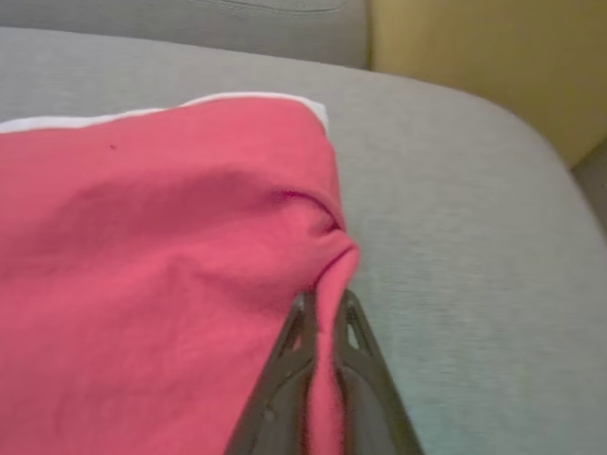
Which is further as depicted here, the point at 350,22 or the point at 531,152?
the point at 350,22

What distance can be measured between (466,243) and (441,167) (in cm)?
6.2

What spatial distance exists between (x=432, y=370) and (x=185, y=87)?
22.2cm

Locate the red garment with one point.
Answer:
(101, 272)

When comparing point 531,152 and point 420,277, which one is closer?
point 420,277

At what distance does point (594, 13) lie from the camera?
0.317 meters

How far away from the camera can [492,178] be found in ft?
0.869

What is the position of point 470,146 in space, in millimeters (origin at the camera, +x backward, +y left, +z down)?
(-282, -125, -60)

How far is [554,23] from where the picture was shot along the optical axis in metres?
0.325

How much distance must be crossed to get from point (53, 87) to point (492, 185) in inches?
11.26

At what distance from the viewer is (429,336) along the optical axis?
0.177 meters

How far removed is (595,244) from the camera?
0.248 meters

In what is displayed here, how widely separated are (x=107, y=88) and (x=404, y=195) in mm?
192

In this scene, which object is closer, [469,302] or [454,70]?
[469,302]

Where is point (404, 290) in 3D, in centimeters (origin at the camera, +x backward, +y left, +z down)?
(-18.9, -5.2, 3.3)

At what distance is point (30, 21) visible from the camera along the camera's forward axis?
355 mm

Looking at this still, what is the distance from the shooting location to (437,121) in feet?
0.958

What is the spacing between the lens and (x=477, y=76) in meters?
0.371
